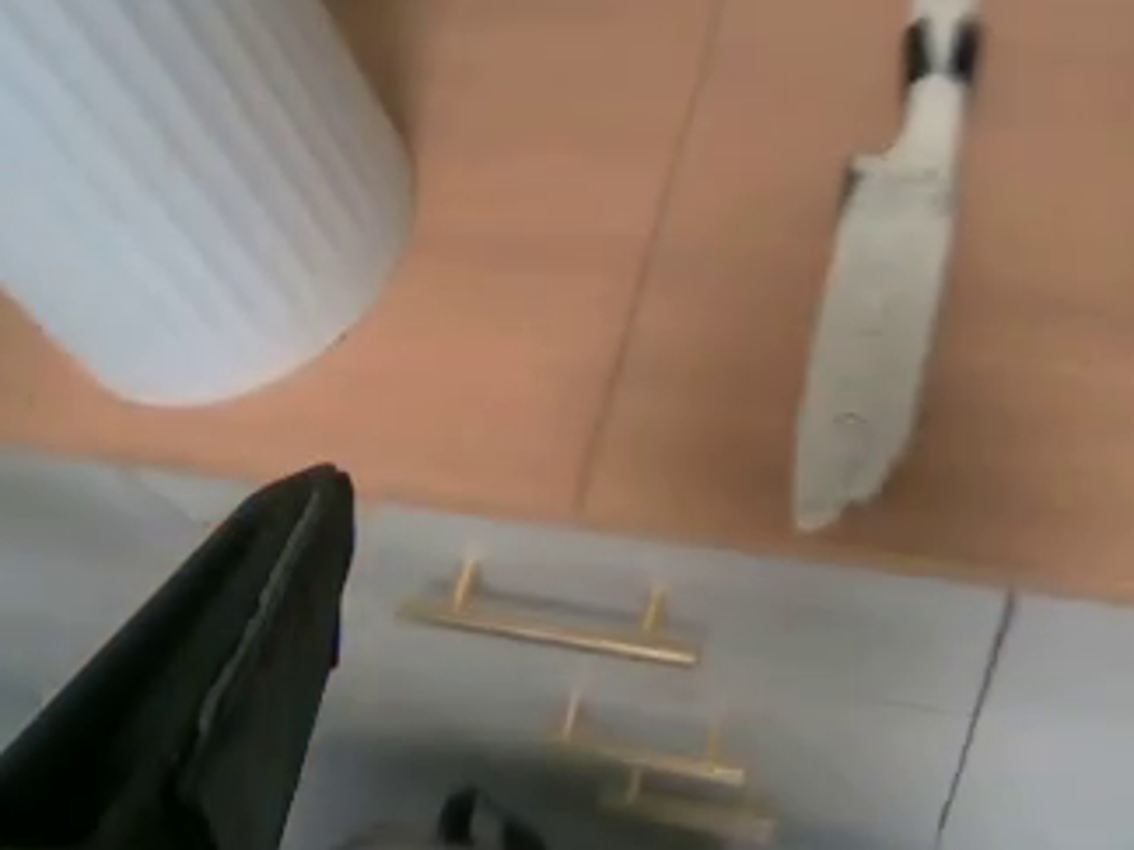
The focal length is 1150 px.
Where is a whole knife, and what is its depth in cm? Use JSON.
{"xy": [887, 274], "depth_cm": 42.8}
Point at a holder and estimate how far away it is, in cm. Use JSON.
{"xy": [68, 117], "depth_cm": 32.2}
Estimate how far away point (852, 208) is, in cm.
44.5
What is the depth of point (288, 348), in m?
0.438
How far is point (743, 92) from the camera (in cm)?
48.6
